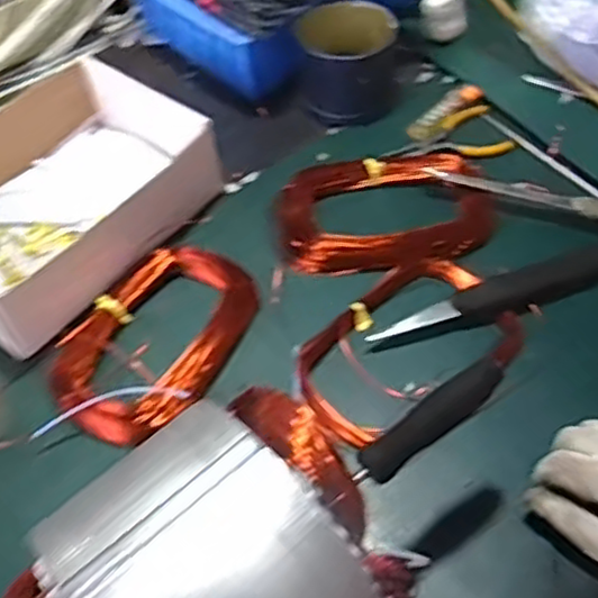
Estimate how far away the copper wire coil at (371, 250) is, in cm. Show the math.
Opposite edges: (275, 225), (493, 203)
Real size ≈ 19.4 cm
Apparent size = √((493 − 275)² + (225 − 203)²) = 219 px
Focal length ≈ 770 px
Distance from the camera = focal length × real size ÷ apparent size = 770 × 19.4 ÷ 219 = 68.2 cm
